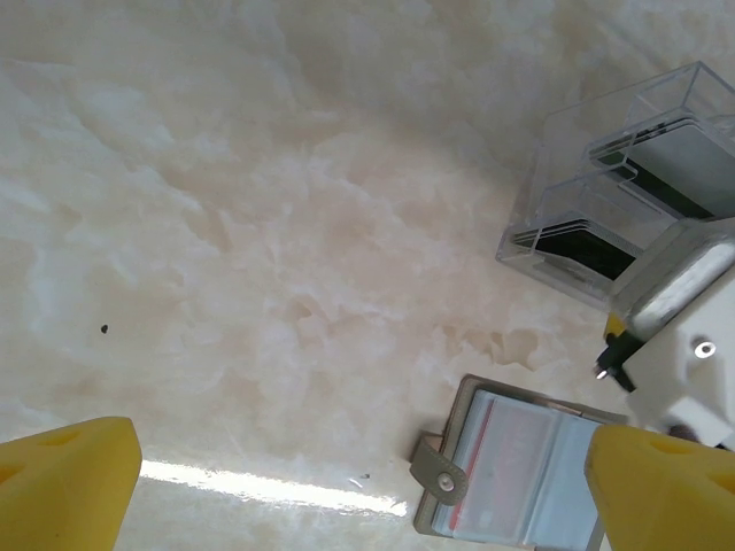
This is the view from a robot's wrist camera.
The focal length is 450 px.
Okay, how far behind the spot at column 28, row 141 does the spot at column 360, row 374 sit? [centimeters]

6.5 cm

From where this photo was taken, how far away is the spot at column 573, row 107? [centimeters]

30.4 cm

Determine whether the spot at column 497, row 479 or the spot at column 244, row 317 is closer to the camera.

the spot at column 244, row 317

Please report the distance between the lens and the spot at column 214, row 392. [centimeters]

23.8 cm

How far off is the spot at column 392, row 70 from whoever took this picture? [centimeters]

25.8 cm

